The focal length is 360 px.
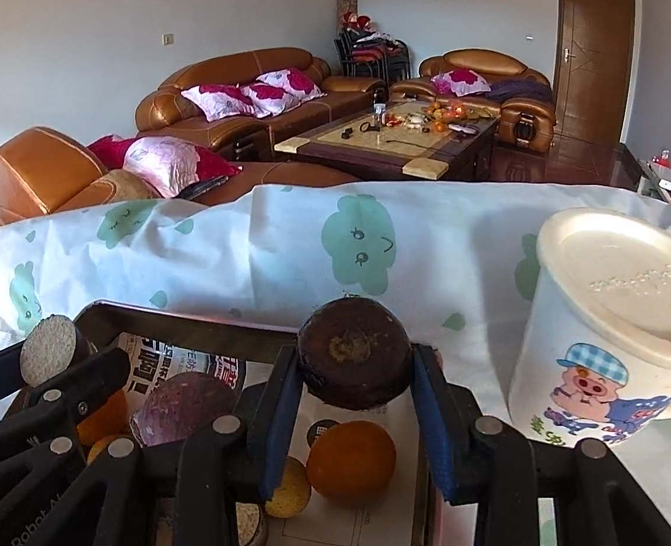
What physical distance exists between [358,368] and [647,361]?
9.3cm

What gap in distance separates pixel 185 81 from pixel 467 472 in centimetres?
280.8

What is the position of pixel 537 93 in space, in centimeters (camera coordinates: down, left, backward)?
(-166.0, -185.4, -266.0)

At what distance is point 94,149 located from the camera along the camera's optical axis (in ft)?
4.576

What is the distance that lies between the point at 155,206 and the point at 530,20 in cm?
426.9

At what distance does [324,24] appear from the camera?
139.58 inches

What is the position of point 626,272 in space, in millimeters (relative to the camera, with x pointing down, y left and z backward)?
(1, -117, -111)

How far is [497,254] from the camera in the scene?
0.682 ft

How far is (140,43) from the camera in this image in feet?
6.479

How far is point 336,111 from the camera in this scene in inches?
105.36

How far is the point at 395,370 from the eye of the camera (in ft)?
0.350

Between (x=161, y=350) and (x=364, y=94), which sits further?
(x=364, y=94)

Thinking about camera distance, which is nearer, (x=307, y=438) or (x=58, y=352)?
(x=58, y=352)

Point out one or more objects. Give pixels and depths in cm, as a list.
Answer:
- purple round fruit (185, 408): 12.6 cm
- small yellow-brown fruit (291, 490): 12.3 cm
- cream lid (626, 329): 8.3 cm
- wooden door (594, 46): 255.1 cm
- coffee table (397, 140): 154.5 cm

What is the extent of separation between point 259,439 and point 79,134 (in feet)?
8.748

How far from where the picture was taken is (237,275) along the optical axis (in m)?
0.214

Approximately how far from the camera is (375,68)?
3.425 meters

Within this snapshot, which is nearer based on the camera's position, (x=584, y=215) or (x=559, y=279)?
(x=559, y=279)
